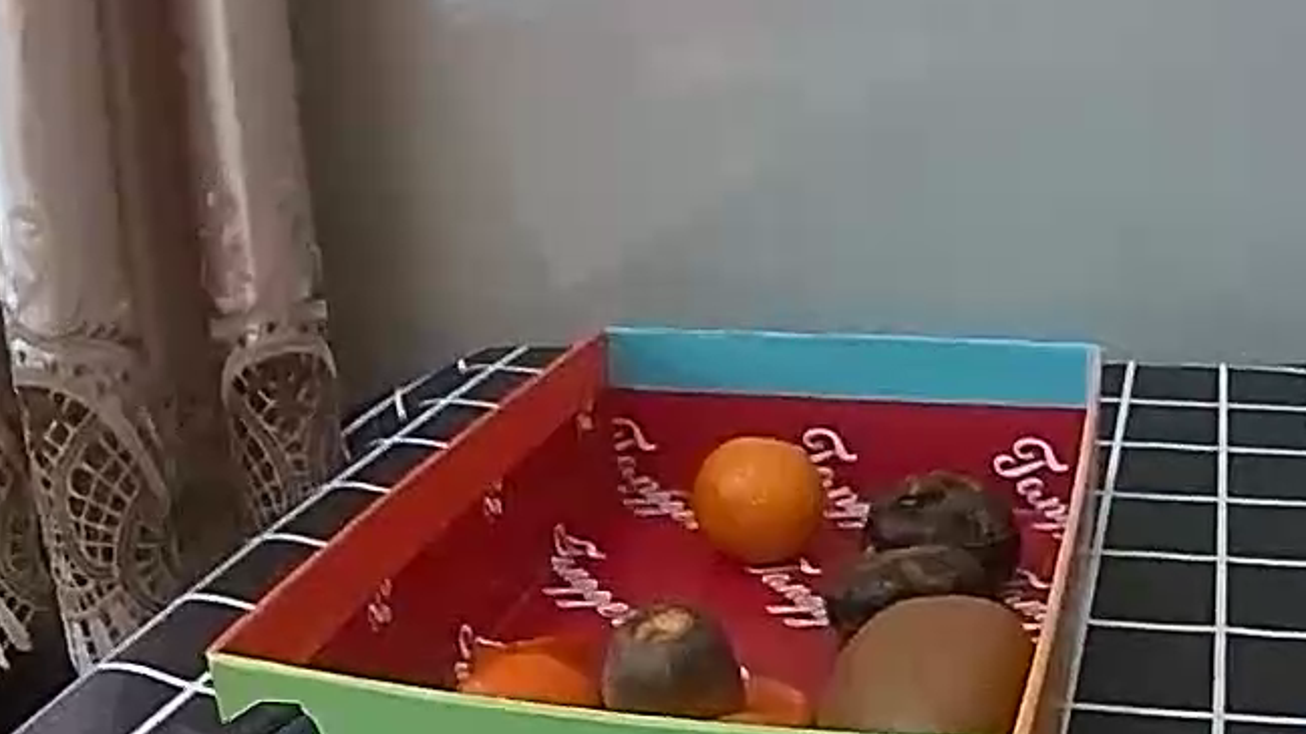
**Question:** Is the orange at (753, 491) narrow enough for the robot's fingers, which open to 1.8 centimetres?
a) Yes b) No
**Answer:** b

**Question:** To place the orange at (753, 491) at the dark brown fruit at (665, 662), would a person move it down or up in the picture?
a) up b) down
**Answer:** b

